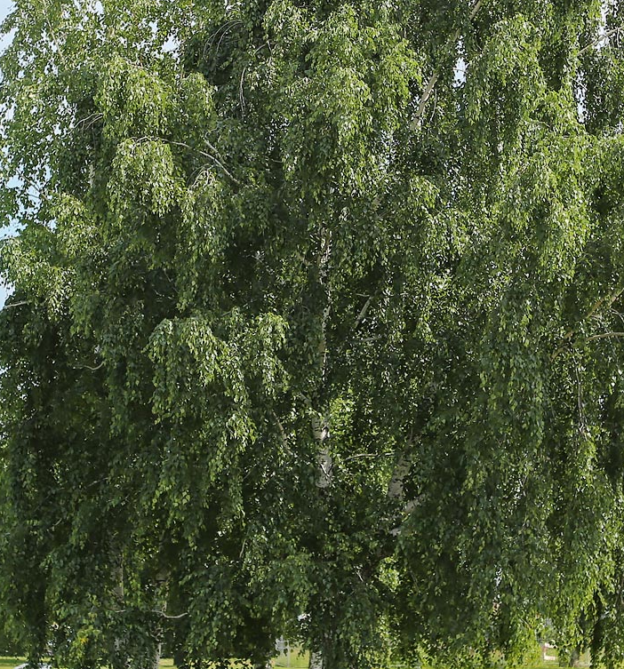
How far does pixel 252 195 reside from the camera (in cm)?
2422

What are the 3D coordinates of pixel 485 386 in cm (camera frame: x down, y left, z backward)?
(81, -269, -2259)

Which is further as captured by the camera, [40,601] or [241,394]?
[40,601]

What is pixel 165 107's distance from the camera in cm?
2497

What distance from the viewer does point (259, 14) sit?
1035 inches

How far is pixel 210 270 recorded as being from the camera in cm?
2406

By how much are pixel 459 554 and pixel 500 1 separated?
9621 mm

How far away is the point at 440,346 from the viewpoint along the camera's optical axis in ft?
80.4

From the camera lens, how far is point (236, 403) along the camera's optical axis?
2343cm

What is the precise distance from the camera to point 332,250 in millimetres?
24508

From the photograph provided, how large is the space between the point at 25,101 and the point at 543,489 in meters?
12.5

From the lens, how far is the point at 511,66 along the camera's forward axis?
23.5m

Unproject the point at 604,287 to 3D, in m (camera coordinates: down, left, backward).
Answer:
(-0.75, -4.68, -23.24)

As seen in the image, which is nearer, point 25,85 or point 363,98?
point 363,98

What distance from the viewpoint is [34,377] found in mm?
27665

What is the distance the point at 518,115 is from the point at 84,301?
7827 millimetres

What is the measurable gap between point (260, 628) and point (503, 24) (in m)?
11.8

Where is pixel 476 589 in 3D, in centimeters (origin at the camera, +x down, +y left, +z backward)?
(400, -260, -2316)

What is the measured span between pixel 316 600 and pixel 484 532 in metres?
3.32

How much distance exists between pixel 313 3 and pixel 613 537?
34.6 feet
